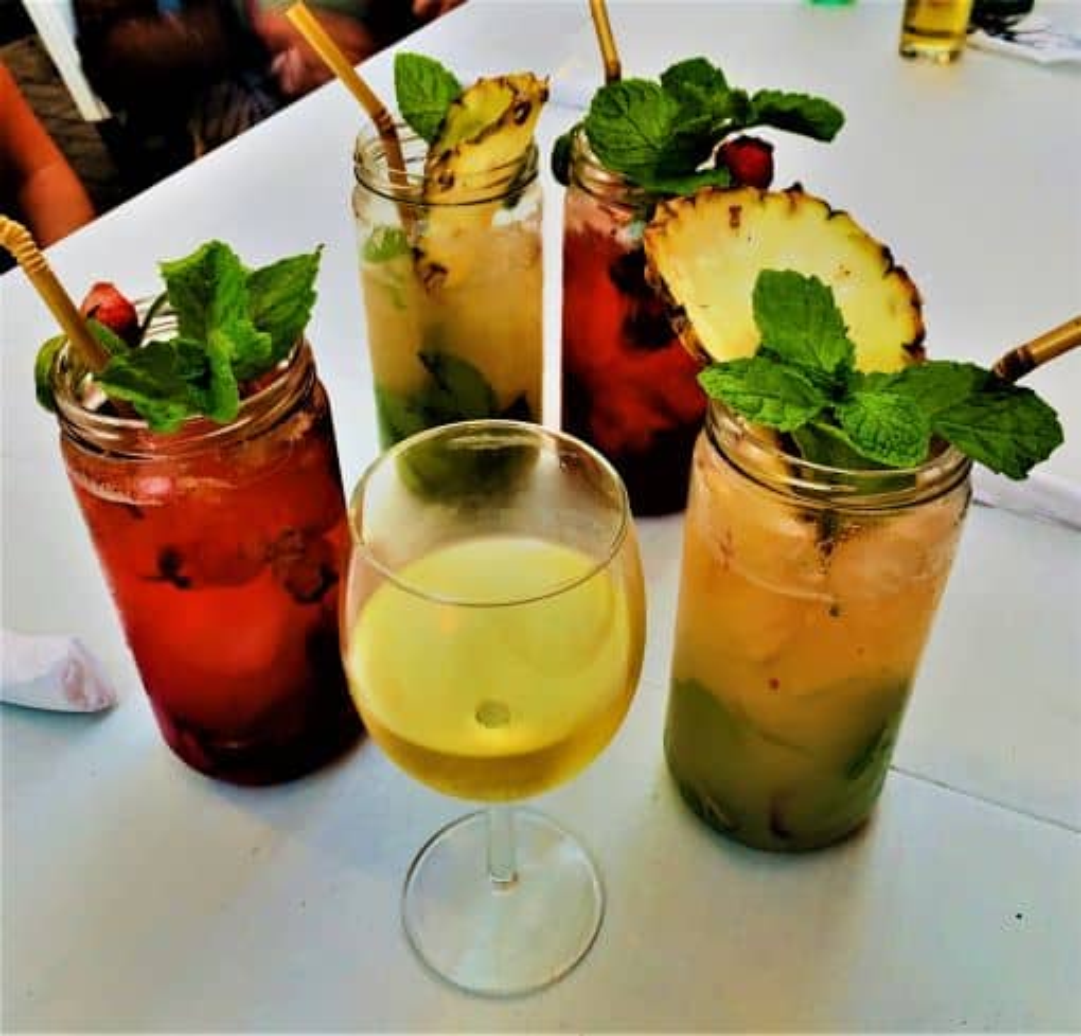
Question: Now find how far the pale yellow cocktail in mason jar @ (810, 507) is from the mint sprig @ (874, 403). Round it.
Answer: 0.03 m

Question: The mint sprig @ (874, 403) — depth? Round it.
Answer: 0.47 m

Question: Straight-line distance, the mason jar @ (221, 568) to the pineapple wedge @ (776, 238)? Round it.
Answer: 0.18 m

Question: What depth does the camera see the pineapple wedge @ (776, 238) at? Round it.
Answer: 0.52 m

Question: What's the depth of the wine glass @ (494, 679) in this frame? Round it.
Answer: 0.49 m

